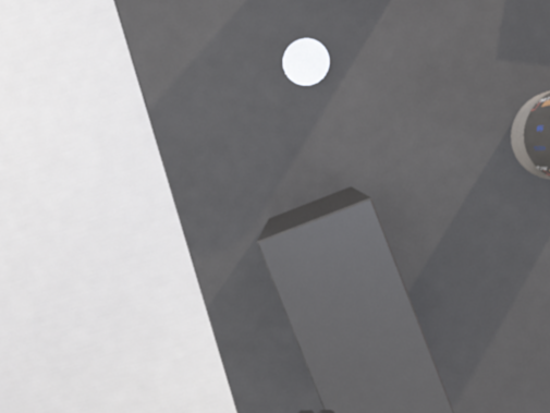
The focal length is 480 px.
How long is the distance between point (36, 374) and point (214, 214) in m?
0.933

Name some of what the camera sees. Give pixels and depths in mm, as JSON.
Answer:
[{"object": "coin", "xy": [306, 62], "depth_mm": 260}, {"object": "box", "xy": [358, 326], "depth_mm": 196}]

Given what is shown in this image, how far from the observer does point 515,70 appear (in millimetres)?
257

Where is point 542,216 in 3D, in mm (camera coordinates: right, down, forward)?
(147, 5, 264)

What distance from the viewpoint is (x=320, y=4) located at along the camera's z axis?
0.849 ft

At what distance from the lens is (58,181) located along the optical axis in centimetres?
96.6

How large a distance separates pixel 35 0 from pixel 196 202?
882mm

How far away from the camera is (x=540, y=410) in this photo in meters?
0.275

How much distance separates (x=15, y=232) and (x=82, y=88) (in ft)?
1.060

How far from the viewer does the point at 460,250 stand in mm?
268

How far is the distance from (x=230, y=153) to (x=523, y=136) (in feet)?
0.508

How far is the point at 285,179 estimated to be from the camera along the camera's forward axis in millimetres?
269

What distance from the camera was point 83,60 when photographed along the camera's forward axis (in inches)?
36.99

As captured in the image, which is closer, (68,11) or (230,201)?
(230,201)

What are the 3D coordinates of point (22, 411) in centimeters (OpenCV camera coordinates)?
(-52.8, 42.7, 101.9)

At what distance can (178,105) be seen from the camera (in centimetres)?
26.8

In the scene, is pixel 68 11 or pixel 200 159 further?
pixel 68 11
